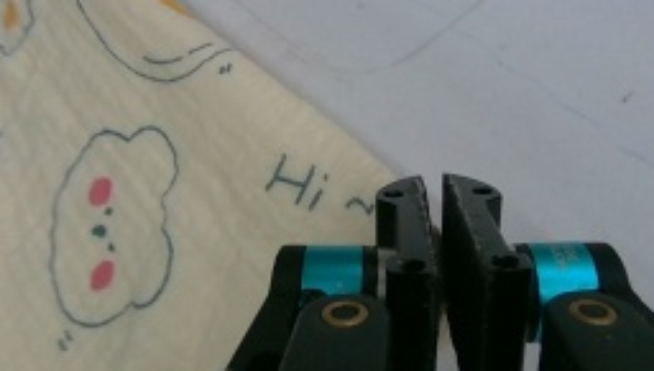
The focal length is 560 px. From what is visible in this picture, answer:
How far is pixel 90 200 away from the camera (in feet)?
0.575

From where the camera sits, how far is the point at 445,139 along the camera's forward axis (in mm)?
152

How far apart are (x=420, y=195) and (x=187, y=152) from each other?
8.6 cm

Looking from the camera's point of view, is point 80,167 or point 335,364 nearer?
point 335,364

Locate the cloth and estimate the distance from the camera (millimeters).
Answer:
[65,216], 176 millimeters

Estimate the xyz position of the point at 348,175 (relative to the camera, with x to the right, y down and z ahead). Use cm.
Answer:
(0.6, -0.3, 14.8)

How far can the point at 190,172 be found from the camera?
16.6 cm

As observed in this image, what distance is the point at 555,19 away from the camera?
160 mm

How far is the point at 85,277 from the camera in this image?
16.4 cm

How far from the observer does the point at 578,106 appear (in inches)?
5.73

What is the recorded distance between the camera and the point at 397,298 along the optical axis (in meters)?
0.078

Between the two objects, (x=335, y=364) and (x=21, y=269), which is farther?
(x=21, y=269)

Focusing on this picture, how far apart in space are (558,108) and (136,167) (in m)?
0.125

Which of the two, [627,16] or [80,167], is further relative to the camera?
[80,167]

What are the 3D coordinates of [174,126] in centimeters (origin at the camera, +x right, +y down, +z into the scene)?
(-4.6, -1.8, 17.4)

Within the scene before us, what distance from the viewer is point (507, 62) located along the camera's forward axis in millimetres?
158

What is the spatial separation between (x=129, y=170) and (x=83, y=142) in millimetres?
23

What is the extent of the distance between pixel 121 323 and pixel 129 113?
0.067 metres
